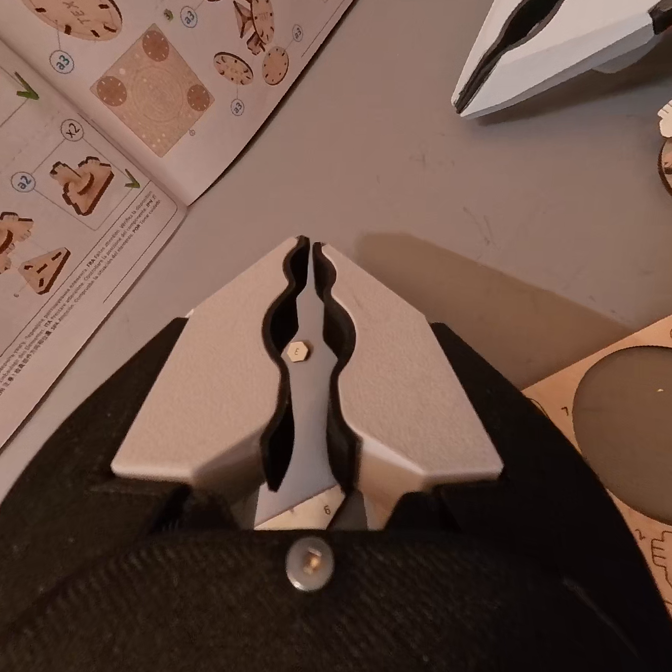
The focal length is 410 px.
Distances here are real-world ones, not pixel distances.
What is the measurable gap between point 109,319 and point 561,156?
0.213 m

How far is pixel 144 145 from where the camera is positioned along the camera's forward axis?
0.539 feet

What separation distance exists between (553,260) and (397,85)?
0.377 ft

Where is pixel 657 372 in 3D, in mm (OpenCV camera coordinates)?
(109, 11, 146)

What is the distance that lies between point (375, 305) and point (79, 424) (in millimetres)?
66

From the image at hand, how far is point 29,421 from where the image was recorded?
179mm

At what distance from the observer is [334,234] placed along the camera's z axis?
0.585 feet

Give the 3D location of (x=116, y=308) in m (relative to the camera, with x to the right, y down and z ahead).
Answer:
(-0.103, -0.014, 0.186)

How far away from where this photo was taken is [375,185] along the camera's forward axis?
0.594ft

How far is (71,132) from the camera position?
0.143 meters

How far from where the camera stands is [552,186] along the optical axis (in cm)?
16.8

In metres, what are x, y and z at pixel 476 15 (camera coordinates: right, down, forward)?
(0.073, -0.167, 0.196)

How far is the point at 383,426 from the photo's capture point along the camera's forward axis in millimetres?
75

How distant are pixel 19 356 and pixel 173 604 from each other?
16.3 cm

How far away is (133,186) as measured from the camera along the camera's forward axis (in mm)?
168

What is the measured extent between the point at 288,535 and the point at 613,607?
0.134 feet

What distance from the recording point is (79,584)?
51mm

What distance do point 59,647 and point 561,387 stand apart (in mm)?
148
